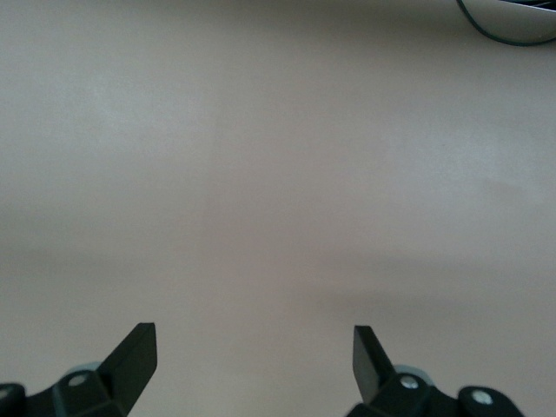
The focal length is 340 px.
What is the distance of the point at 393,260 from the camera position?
23.14 inches

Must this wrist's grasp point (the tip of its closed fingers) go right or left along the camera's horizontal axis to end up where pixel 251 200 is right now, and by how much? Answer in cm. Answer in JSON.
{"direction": "left", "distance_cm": 3.7}

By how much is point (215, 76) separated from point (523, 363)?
75.4 centimetres

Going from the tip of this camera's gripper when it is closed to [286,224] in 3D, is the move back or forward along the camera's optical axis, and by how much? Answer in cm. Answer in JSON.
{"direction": "forward", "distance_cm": 40.9}

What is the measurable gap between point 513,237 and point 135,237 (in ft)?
2.162

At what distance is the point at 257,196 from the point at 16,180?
1.308 feet

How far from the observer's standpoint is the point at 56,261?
1.869 ft

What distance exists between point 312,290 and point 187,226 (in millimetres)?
243

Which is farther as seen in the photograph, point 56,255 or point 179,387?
point 179,387

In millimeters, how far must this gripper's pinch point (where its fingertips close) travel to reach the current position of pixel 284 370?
501

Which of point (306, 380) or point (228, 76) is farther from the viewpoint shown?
point (306, 380)

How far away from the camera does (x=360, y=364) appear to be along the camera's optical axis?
136mm

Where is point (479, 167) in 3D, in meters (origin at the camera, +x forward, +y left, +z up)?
(0.573, -0.341, 0.073)

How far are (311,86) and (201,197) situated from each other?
258mm

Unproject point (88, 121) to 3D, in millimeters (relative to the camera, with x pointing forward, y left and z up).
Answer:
(543, 312, 144)

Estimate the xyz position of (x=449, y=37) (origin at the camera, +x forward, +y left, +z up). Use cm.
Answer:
(54.5, -27.7, 28.2)

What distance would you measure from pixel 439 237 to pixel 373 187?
0.490 feet

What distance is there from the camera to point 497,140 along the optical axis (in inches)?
22.36

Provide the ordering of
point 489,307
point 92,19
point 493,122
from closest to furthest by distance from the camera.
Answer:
point 92,19 < point 493,122 < point 489,307

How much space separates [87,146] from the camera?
1.796 feet

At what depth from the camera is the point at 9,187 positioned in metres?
0.551

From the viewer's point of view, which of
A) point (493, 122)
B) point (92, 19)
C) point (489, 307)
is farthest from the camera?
point (489, 307)

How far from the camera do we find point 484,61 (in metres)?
0.552

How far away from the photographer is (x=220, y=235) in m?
0.571

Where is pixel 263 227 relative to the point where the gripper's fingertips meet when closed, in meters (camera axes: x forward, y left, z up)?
(0.408, 0.017, 0.030)

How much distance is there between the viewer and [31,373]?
59.3 centimetres
